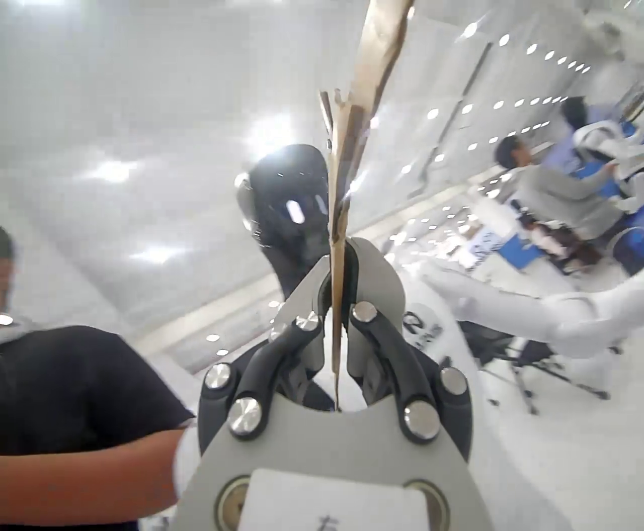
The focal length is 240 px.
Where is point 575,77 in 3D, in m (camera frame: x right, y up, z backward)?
(5.817, 4.264, -5.527)

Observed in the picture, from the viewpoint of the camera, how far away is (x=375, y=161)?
4.903 meters

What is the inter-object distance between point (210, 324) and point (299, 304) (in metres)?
5.958

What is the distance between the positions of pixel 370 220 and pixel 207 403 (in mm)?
6110

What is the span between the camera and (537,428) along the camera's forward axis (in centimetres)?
168.5

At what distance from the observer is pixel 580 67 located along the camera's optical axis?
5420mm

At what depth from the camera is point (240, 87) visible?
303.7 centimetres

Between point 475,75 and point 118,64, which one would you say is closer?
point 118,64

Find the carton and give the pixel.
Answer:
(377, 55)

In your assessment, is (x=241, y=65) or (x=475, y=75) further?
(x=475, y=75)

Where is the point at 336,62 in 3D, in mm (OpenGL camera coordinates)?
(-1, 2707, -3381)

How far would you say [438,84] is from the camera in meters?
4.339

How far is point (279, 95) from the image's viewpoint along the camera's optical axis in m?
3.327

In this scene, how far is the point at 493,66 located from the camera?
457.7 cm

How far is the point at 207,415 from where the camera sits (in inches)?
2.36

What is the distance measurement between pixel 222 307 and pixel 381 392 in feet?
19.324

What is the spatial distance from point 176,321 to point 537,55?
9602 mm
